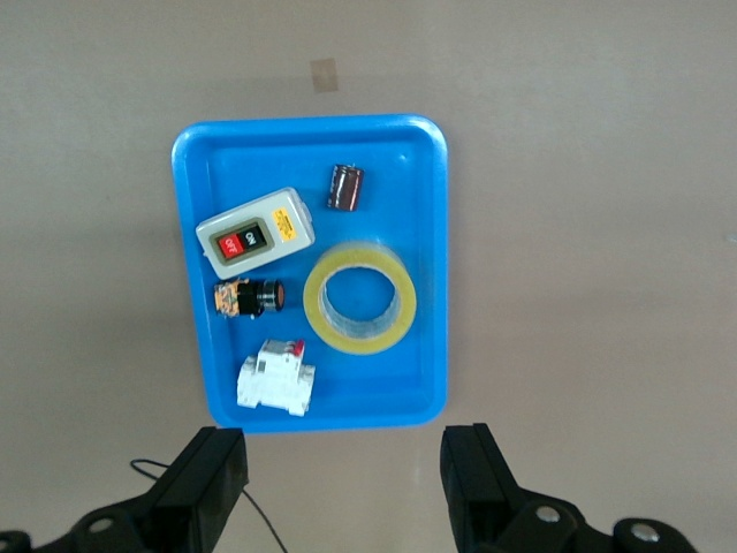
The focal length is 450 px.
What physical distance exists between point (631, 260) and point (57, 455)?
708 mm

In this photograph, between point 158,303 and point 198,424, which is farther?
point 198,424

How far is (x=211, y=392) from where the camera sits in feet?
1.59

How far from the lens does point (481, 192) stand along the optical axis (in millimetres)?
468

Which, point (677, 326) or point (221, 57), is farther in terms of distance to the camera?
point (677, 326)

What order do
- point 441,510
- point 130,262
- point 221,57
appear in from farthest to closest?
point 441,510 > point 130,262 > point 221,57

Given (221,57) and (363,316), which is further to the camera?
(363,316)

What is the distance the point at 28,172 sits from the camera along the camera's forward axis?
1.461 feet

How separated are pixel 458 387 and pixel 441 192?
23.3 cm

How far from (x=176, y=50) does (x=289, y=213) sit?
191 mm

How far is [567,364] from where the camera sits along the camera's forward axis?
0.52 metres

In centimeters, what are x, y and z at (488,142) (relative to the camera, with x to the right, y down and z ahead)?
(11.9, -14.2, 45.4)

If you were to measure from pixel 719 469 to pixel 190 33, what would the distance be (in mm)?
796

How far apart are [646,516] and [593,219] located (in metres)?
0.41

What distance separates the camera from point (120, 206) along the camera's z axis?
45.8 cm

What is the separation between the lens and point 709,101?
1.478 feet

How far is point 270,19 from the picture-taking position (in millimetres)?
417

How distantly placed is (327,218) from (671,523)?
1.991 ft

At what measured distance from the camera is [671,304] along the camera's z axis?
0.51 metres

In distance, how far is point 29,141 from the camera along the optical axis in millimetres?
438

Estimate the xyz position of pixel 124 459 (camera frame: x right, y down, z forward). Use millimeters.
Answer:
(-300, 215, 536)

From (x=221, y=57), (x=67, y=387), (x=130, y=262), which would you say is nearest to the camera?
(x=221, y=57)

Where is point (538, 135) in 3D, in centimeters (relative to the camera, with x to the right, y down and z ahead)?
(17.0, -14.9, 45.4)
